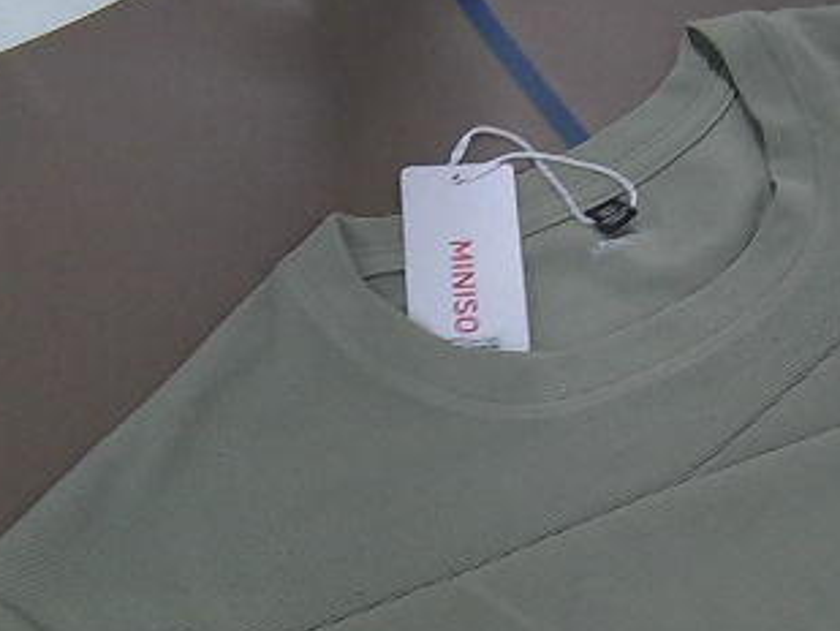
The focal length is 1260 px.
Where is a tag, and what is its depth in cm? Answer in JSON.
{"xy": [460, 208], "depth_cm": 45.0}
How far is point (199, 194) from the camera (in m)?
0.45
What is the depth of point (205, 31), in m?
0.47
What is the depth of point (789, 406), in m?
0.43
